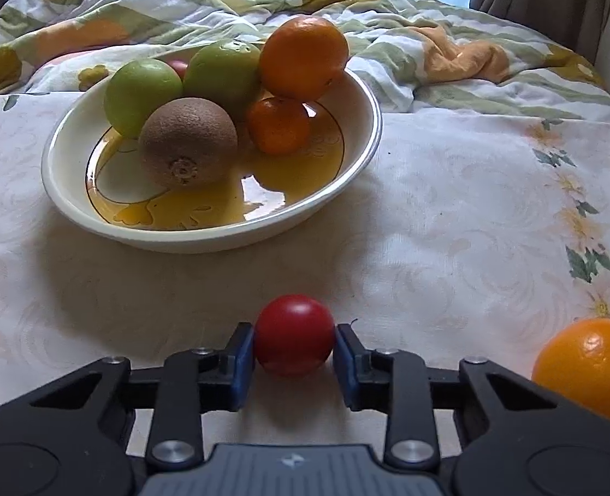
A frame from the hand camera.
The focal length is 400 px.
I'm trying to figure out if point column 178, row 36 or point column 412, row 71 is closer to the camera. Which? point column 412, row 71
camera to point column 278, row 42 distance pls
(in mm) 213 millimeters
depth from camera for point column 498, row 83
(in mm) 690 millimeters
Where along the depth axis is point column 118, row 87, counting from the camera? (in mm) 215 millimeters
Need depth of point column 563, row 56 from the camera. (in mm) 773 millimeters
